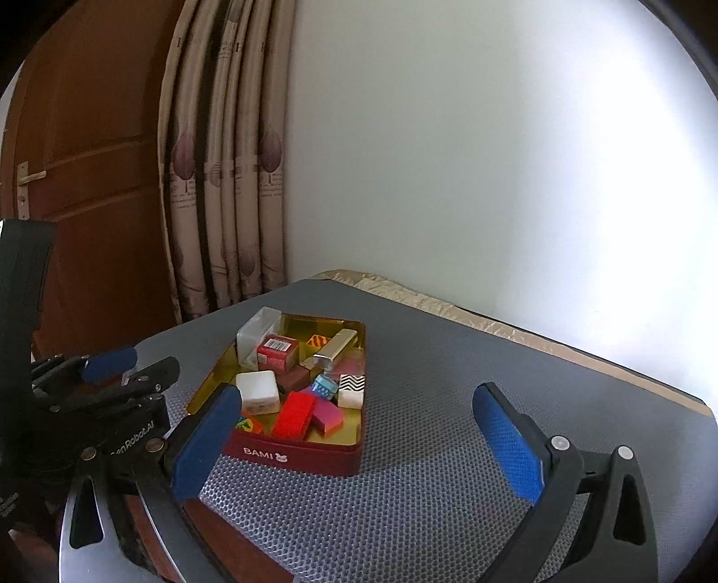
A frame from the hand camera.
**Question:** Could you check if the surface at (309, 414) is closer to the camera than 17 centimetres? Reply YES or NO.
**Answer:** NO

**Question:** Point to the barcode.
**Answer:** (276, 344)

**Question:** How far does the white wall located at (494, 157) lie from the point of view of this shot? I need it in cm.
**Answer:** 46.5 centimetres

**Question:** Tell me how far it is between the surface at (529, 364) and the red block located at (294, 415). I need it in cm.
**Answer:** 39.1 centimetres

